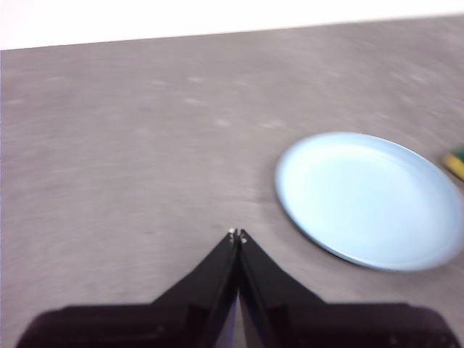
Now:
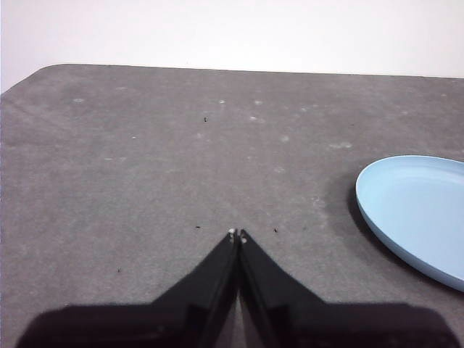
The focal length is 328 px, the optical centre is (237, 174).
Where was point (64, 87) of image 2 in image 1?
out of view
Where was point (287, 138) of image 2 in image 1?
[224, 121]
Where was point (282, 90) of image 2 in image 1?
[218, 60]
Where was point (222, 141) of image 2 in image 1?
[163, 135]
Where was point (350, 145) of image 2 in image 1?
[282, 122]
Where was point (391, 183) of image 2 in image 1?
[312, 163]
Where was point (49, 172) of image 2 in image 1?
[3, 197]
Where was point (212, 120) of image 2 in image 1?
[151, 109]
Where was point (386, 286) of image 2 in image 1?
[302, 263]
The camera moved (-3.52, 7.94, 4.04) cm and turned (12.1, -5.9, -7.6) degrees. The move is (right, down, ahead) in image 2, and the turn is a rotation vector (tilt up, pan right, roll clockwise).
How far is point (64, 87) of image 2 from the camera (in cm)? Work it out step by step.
Same point in image 1: out of view, so can't triangulate
Depth by eye ~ 59.2 cm
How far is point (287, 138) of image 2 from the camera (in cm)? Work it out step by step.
Same point in image 1: (224, 121)
Lens distortion: small
Without the rotation = (224, 121) rotated by (-12.1, 5.9, 7.6) degrees = (260, 192)
Shift in y = 192 - 138 = 54 px
Pixels from centre = 192 - 174 = 18 px
Depth = (focal length * move down - pixels from centre * move ahead) / shift = (328 * 7.94 - 18 * 4.04) / 54 = (2604.32 - 72.72) / 54 = 2531.6 / 54 = 46.9 cm
